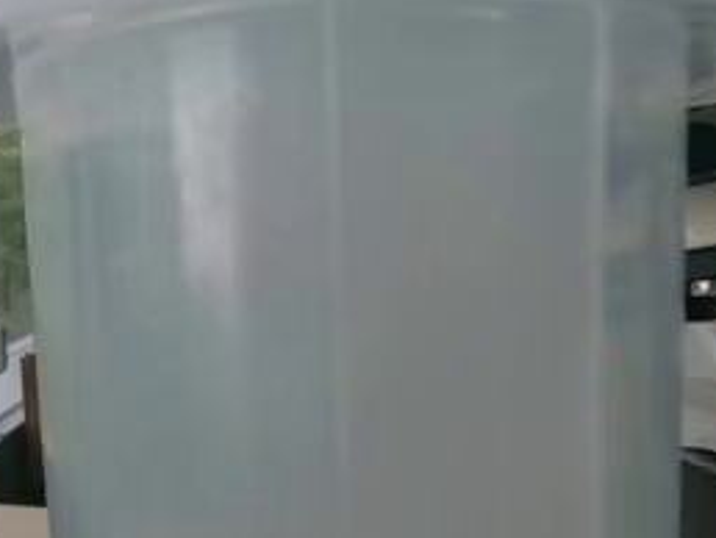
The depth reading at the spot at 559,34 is 6.8 cm.
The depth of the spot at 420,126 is 6.7 cm.
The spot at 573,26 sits 6.8 cm from the camera.
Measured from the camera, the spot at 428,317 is 7.0 cm away.
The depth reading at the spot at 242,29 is 6.5 cm.
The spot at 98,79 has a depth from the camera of 7.0 cm.
